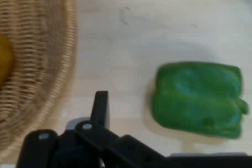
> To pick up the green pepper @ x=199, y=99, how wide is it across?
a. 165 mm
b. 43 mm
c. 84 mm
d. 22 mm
c
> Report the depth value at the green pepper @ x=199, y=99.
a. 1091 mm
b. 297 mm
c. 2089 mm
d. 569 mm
b
